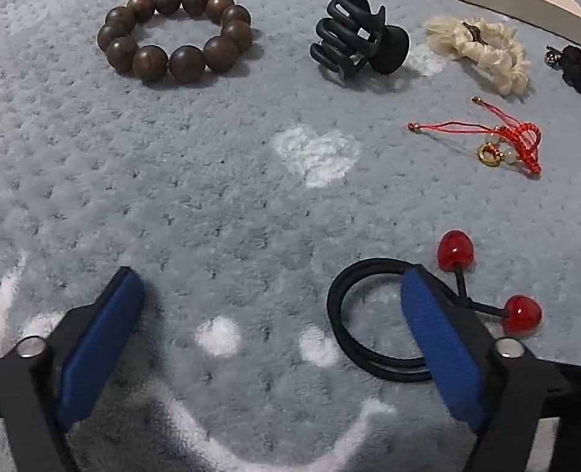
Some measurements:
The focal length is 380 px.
Which of the two, point (102, 309) or the cream scrunchie at (479, 52), is further from the camera? -> cream scrunchie at (479, 52)
Checking: how far is point (476, 37) from my camera right now? (Unit: inches) Just the number. -> 8.5
In this image, which is closer: point (208, 382) or point (351, 105)? -> point (208, 382)
Point (251, 314) — depth? (Unit: inches) Just the number. -> 4.7
depth from camera for point (558, 40)
(Unit: inches) Just the number. -> 11.2
Estimate the distance that separates point (102, 309) and the cream scrunchie at (479, 52). (Unit: inches) Just the number. -> 9.2
What's the distance from my viewpoint to point (297, 366)? (Unit: inches) Just the number. -> 4.4
